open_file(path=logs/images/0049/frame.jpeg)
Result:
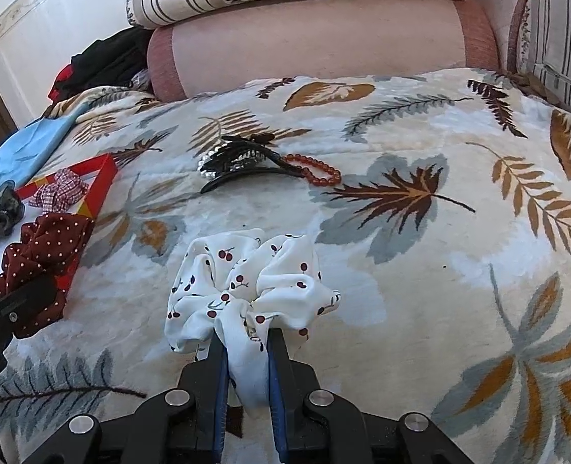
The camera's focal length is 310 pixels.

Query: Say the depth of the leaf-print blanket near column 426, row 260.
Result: It's about 20.6 cm away.
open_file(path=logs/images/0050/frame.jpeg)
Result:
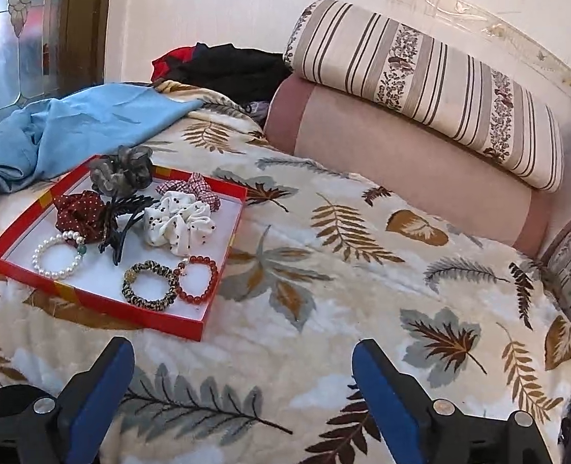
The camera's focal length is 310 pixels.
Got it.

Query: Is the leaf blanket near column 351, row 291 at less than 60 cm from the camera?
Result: Yep
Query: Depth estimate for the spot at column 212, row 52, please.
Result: I'd say 85.0 cm.
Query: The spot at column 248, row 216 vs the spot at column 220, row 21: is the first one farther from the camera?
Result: Nope
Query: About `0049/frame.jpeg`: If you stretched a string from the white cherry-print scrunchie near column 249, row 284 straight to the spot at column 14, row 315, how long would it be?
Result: Estimated: 12.6 cm.
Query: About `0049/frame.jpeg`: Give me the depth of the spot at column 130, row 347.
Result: That's 18.1 cm.
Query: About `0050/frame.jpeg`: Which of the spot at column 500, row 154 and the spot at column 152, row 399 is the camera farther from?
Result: The spot at column 500, row 154 is the farther one.
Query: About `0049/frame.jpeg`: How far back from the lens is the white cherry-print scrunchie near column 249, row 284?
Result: 12.5 cm from the camera.
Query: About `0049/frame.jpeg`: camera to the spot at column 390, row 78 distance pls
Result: It's about 49.9 cm away.
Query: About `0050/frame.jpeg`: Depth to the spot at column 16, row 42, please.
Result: I'd say 61.3 cm.
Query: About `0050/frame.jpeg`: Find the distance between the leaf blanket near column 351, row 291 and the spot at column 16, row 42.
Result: Roughly 124.9 cm.
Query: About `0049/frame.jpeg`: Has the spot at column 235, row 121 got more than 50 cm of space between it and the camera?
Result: Nope
